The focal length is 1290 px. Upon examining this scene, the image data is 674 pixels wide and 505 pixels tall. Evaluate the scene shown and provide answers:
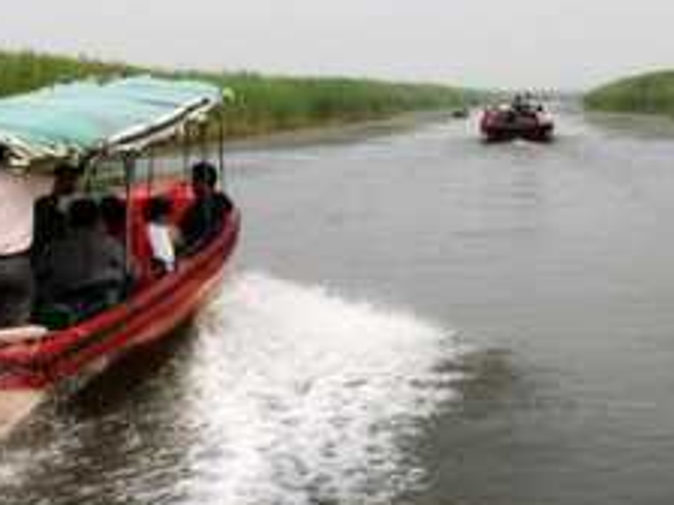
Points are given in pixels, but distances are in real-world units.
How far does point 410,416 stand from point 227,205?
7363 millimetres

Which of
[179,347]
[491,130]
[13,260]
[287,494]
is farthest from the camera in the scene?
[491,130]

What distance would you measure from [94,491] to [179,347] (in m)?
4.48

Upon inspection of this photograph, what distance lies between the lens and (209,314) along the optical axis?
13.7 m

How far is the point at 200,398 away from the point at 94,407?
31.1 inches

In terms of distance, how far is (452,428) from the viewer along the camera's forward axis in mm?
8855

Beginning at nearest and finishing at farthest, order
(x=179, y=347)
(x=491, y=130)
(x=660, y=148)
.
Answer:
(x=179, y=347), (x=660, y=148), (x=491, y=130)

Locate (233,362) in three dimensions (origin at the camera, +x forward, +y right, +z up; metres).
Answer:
(11.33, -0.89, -0.94)

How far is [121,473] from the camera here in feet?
26.2

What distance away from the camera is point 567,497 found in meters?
7.30

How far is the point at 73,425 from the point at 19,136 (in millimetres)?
2144

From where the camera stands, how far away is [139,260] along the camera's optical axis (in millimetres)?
13012

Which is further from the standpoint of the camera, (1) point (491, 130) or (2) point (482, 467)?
(1) point (491, 130)

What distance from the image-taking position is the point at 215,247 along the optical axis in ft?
45.5

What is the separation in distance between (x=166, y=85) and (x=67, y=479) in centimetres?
770

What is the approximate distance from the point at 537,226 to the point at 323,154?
19176 mm

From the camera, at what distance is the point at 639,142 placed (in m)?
44.0

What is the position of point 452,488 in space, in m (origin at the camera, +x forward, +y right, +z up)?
(7.59, 0.67, -1.35)

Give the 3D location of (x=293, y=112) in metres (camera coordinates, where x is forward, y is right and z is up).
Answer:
(56.33, -1.91, 6.13)

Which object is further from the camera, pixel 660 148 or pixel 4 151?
pixel 660 148

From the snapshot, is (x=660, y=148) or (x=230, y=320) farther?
(x=660, y=148)

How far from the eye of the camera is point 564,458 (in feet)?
26.4

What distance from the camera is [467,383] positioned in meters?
10.1
